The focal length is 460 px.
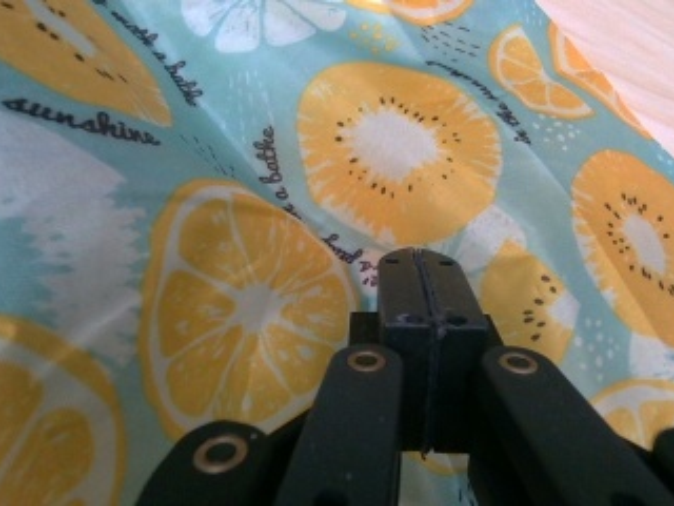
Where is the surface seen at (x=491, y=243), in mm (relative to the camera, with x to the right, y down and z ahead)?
(37, -2, 108)

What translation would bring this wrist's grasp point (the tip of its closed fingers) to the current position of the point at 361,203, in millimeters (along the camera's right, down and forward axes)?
(-10, -19, 9)

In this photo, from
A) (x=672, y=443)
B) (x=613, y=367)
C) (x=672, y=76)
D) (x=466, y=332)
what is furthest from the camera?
(x=672, y=76)

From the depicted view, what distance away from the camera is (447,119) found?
0.126m

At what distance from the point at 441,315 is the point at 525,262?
0.038 m

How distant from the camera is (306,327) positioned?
0.096 m

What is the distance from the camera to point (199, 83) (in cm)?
12.1

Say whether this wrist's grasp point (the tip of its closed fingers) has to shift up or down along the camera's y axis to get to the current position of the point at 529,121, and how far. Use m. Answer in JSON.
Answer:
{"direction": "up", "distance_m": 0.045}

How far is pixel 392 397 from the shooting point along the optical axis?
0.062m

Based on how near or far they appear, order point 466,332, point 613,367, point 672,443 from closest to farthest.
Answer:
point 672,443, point 466,332, point 613,367

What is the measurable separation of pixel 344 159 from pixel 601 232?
7.3 centimetres

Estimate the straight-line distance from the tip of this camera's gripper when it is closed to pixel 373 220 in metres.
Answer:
0.018

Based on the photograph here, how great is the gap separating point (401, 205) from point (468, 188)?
19 mm

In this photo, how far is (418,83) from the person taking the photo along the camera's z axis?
129 mm

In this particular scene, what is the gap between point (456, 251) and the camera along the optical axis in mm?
100

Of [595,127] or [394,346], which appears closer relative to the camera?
[394,346]

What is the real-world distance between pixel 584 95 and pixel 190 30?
0.113 metres

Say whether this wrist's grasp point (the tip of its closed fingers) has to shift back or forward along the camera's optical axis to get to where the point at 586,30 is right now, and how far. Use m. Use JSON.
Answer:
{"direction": "forward", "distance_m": 0.028}

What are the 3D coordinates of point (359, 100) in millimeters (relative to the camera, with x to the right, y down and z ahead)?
(6, -42, 125)

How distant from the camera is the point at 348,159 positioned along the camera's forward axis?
12.2cm

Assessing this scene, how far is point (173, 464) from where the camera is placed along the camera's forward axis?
55 mm

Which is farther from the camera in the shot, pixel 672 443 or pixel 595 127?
pixel 595 127

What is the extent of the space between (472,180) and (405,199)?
0.063ft

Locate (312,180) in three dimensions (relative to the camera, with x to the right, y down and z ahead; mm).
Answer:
(-6, -19, 120)

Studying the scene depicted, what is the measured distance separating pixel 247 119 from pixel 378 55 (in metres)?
0.042

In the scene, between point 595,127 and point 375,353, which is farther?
point 595,127

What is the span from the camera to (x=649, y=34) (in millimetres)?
142
